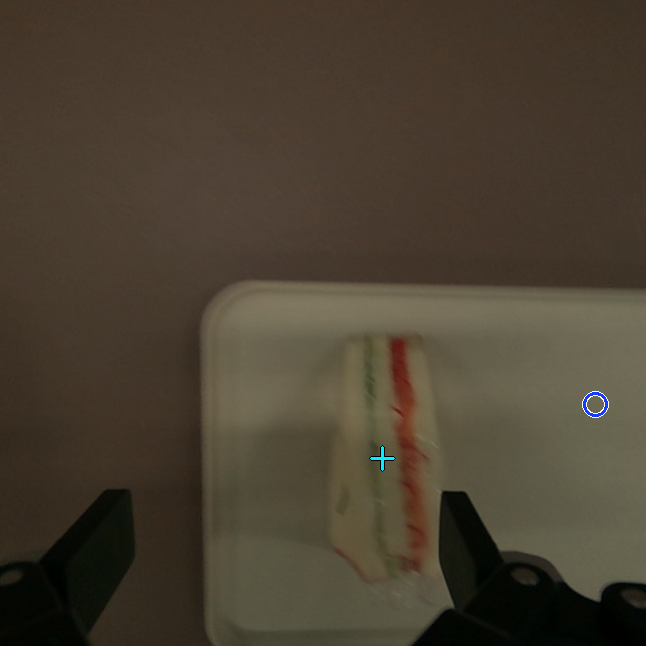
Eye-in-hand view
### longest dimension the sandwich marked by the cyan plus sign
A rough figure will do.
About 146 mm.

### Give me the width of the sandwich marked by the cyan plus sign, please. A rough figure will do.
About 69 mm.

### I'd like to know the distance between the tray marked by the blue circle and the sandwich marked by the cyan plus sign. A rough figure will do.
About 166 mm.

